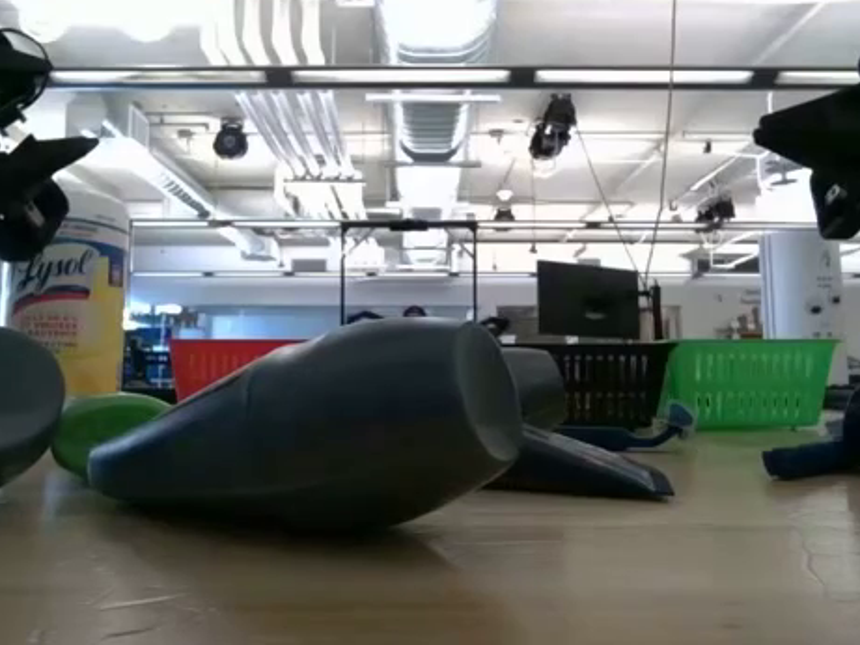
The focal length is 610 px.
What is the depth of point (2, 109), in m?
0.423
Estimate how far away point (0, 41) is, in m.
0.410
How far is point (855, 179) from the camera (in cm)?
38.9
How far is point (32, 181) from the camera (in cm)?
37.8
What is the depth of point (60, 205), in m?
0.451
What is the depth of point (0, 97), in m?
0.420
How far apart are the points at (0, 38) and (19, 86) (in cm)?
3.2
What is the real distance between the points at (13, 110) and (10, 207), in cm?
9.0
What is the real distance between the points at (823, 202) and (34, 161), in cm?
55.2
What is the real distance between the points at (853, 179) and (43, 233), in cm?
54.8
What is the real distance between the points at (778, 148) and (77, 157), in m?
0.442
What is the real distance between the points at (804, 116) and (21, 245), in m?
0.523
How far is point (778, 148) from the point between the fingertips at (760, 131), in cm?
1.6
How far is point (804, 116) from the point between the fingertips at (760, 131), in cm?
2.5
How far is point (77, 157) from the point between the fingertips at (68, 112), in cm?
2.7
